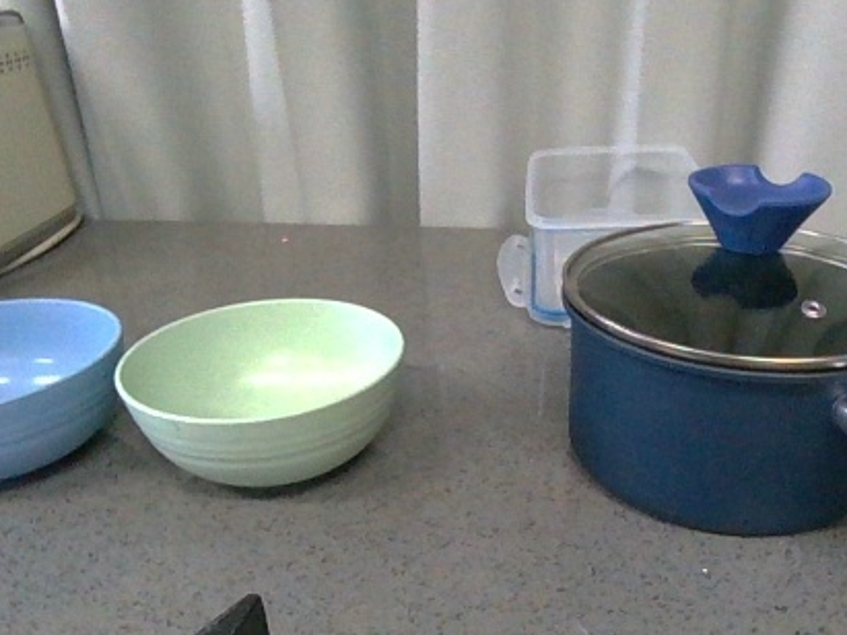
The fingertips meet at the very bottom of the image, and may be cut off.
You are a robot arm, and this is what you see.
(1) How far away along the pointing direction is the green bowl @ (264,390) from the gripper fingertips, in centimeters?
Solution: 31.7 cm.
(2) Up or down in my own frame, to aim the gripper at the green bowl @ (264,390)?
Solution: Shift down.
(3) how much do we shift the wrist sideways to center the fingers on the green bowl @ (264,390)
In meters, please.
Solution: Probably 0.147 m to the left.
